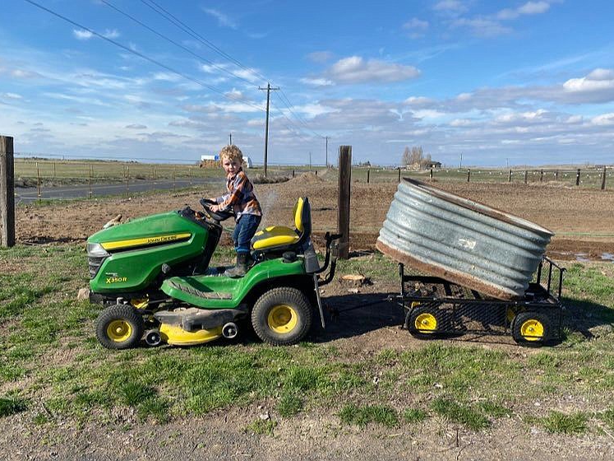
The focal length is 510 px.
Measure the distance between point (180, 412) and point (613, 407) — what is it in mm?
3157

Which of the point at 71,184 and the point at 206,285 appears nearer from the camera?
the point at 206,285

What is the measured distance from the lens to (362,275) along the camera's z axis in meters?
7.63

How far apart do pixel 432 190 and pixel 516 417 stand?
2.05 m

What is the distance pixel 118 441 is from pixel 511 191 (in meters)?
25.7

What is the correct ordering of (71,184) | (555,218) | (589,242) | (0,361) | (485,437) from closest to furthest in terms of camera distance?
(485,437) < (0,361) < (589,242) < (555,218) < (71,184)

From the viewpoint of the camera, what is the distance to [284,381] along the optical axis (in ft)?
13.3

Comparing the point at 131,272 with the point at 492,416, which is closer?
the point at 492,416

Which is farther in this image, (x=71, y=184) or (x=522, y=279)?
(x=71, y=184)

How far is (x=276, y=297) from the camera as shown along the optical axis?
4.79m

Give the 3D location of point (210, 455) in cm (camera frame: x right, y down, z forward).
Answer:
(-59, 139, 314)

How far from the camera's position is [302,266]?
4.88m

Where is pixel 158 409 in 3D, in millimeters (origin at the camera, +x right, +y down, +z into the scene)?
(-1054, 1267, 3613)

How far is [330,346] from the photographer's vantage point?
4.90m

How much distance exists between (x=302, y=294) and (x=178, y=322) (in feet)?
3.87

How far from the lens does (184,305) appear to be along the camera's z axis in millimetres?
4929

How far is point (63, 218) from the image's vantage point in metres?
14.1

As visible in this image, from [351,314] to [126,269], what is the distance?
2577 mm

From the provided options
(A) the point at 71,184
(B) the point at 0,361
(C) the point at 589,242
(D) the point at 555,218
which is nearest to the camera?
(B) the point at 0,361

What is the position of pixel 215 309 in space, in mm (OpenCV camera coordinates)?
(-851, 740, 4750)

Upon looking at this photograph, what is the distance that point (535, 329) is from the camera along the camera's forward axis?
16.0 feet

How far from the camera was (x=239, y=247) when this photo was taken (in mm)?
5112

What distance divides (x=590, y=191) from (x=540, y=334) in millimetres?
24931
